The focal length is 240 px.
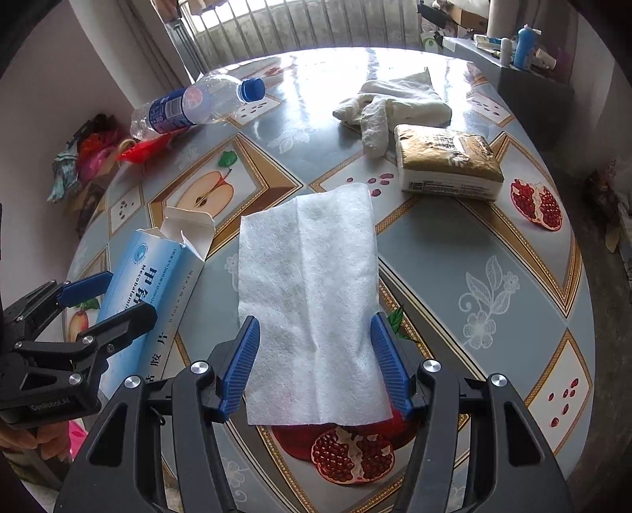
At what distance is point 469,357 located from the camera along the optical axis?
0.353 ft

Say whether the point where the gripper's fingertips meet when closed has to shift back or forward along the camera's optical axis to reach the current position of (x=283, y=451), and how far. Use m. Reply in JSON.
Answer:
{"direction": "back", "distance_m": 0.024}

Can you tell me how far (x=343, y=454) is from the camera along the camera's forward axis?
98 millimetres

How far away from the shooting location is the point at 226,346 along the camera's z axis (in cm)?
9.4

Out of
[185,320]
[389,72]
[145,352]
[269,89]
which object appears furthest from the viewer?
[269,89]

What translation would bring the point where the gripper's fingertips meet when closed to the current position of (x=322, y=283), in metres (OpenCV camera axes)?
(0.004, -0.024, 0.006)

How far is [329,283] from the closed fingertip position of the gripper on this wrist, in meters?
0.03

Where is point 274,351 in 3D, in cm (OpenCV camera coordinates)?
(-2.2, 5.0, 12.8)

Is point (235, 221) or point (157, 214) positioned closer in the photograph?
point (235, 221)

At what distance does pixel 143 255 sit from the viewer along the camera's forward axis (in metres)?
0.14

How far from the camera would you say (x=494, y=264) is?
125 mm

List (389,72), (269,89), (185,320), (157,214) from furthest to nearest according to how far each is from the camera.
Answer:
(269,89) > (389,72) > (157,214) > (185,320)

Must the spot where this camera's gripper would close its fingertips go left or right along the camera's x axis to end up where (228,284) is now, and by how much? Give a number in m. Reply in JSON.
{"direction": "left", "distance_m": 0.059}

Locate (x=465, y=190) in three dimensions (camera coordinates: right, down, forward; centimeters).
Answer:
(10.4, -4.9, 13.8)

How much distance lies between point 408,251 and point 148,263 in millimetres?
171

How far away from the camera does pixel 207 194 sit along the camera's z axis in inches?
8.18

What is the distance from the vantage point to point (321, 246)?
0.470ft

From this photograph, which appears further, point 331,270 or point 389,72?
point 389,72

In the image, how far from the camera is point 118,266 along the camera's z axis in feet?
0.48

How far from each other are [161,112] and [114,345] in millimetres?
304

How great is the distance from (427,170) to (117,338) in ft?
0.66

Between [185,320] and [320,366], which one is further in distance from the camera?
[185,320]

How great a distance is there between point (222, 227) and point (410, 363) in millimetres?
164

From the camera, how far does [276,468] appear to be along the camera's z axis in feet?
0.33

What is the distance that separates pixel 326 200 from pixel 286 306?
0.07m

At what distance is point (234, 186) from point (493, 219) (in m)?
0.21

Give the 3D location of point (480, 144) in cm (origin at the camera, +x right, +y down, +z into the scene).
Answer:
(12.2, -8.6, 13.2)
